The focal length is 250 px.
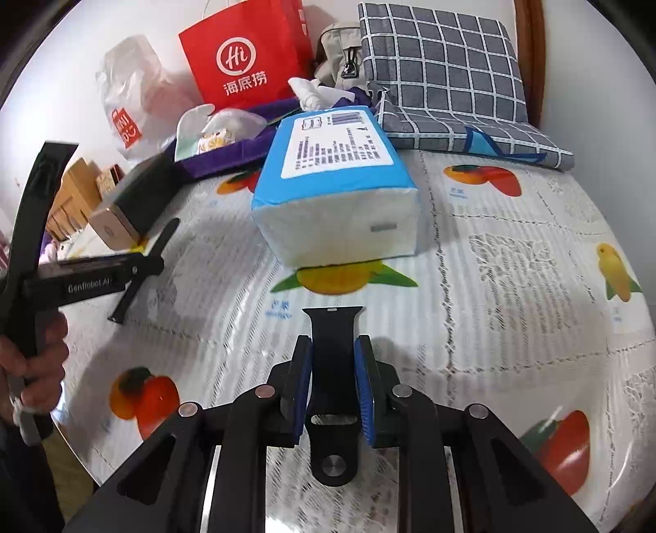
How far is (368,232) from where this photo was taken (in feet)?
0.464

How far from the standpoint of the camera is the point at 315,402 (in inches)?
4.32

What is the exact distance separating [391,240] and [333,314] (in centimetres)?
5.6

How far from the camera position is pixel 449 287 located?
139 millimetres

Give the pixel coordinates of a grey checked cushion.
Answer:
(443,74)

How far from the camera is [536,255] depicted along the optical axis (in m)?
0.141

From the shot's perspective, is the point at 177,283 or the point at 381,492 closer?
the point at 381,492

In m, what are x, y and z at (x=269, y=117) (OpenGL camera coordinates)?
(-0.119, 0.300, -0.389)

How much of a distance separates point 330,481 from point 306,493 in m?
0.014

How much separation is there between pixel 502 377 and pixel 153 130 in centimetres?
64.2

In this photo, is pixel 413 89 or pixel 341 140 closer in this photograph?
pixel 341 140

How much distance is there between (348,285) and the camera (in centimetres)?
15.1

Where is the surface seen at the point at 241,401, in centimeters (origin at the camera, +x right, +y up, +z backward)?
(-3.0, -3.9, -7.1)

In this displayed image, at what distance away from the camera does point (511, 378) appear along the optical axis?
0.324 feet

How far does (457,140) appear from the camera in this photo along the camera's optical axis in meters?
0.218

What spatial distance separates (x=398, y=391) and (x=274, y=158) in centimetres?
15.4

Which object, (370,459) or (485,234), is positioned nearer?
(370,459)

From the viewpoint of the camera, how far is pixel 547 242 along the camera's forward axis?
146 millimetres
